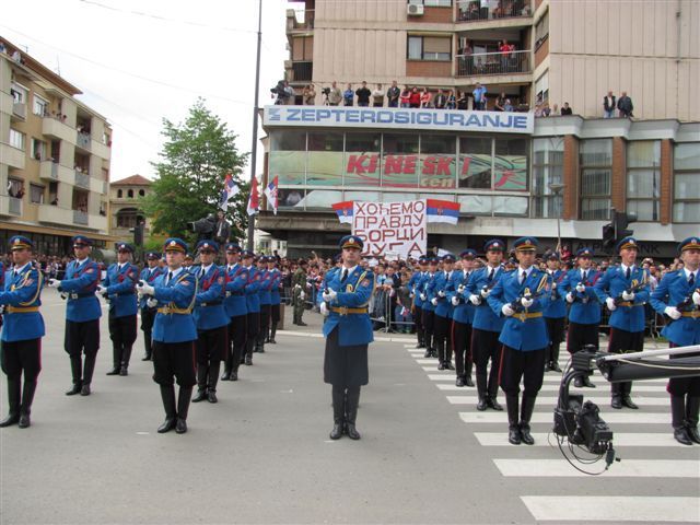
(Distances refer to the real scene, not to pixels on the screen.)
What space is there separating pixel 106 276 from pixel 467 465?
751 centimetres

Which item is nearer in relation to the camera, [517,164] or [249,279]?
[249,279]

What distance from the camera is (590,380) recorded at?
10.5m

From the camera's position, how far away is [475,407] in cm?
823

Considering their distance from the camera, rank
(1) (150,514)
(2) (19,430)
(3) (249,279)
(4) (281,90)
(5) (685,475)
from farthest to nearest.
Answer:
(4) (281,90) → (3) (249,279) → (2) (19,430) → (5) (685,475) → (1) (150,514)

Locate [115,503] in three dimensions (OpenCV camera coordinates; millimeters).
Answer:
(-1835, 1886, 4684)

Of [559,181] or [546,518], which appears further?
[559,181]

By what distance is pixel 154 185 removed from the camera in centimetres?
4159

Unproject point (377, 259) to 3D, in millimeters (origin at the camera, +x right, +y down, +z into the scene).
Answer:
(902, -88, 19359)

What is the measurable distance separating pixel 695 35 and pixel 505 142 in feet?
34.3

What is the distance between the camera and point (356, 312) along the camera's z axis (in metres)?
6.88

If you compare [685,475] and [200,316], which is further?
[200,316]

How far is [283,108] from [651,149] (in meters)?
17.2

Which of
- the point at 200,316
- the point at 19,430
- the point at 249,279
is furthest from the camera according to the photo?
the point at 249,279

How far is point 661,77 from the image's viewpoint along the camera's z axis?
94.6ft

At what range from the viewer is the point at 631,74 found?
94.3 ft

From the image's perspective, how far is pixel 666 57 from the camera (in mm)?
28797

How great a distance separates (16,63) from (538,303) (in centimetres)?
4494

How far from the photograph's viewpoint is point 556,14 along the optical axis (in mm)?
28438

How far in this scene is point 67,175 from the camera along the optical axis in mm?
49625

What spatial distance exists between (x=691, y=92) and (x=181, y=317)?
29953 mm

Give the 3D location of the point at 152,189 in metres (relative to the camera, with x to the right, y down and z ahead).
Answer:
(-13.98, -5.15, 42.41)

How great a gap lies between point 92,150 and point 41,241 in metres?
12.7
